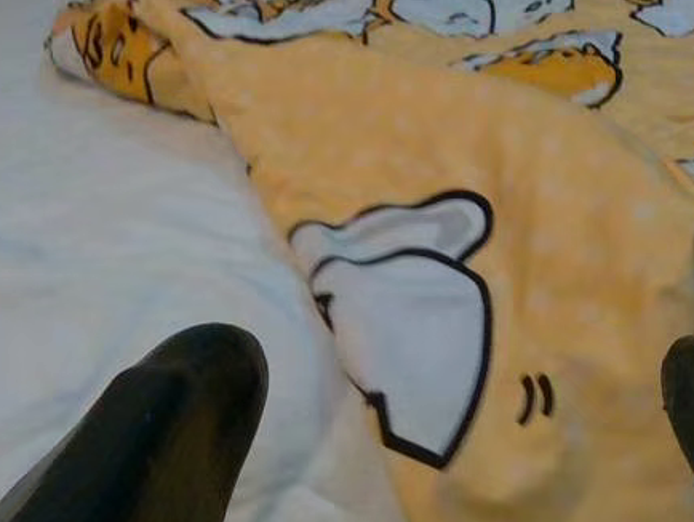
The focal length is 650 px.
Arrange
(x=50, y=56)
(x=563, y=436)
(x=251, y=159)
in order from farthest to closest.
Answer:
(x=50, y=56) > (x=251, y=159) > (x=563, y=436)

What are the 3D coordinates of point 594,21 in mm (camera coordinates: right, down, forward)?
(240, -232, 615)

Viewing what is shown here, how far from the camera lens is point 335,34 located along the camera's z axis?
67.7 centimetres

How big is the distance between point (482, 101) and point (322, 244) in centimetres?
12.2

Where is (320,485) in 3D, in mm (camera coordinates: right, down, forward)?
(-11, 95, 269)

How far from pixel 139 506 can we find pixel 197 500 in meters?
0.015

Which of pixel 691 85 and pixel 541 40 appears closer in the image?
pixel 691 85

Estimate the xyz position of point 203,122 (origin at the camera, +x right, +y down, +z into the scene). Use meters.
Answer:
(-0.111, -0.108, 0.527)

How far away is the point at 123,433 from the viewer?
0.069 meters

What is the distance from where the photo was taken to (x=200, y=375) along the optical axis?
0.270ft

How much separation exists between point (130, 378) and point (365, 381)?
0.200 m

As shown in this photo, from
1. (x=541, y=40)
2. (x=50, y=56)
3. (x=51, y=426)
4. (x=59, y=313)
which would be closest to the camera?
(x=51, y=426)

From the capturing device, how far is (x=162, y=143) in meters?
0.508

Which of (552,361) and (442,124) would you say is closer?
(552,361)

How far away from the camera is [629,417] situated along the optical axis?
247 millimetres

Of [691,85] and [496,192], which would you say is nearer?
[496,192]

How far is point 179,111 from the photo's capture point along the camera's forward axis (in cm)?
55.1

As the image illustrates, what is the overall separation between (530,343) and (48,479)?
244 millimetres

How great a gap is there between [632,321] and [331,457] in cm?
13.9

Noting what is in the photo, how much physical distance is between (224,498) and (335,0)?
30.23 inches

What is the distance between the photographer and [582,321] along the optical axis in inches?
10.61

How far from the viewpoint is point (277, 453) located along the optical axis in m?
0.276

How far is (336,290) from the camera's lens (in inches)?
12.38
